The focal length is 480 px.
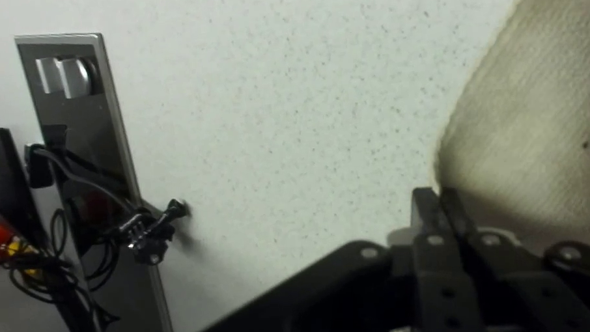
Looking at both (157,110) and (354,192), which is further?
(157,110)

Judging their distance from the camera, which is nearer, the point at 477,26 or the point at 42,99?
the point at 477,26

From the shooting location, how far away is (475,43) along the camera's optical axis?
19.4 cm

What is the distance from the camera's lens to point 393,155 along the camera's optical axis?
0.248 meters

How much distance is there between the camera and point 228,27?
1.065ft

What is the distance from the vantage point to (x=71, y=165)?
65.4cm

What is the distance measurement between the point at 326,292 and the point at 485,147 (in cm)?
9.0

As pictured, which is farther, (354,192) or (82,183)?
(82,183)

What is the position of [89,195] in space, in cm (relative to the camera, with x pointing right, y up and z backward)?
(-26.6, -3.8, -65.8)

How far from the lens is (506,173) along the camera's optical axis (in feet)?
0.525

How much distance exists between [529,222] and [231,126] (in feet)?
0.800

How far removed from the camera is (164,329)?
0.633 metres

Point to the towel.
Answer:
(537, 117)

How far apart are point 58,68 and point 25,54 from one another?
0.125m

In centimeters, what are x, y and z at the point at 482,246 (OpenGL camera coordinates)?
(4.9, -2.1, -12.0)

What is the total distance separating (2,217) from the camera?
859 millimetres

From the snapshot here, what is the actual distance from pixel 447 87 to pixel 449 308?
140 millimetres

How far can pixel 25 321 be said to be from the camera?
990mm
